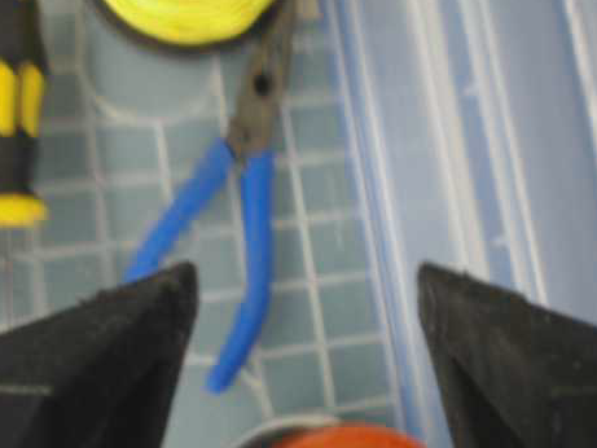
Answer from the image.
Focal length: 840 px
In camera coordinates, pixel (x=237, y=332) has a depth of thirty-two centimetres.
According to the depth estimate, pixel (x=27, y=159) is thirty-one centimetres from the camera.
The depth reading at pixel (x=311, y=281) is thirty-three centimetres.
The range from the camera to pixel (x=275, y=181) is thirty-four centimetres.
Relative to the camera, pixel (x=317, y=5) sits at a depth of thirty-six centimetres.
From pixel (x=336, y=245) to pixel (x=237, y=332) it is five centimetres.
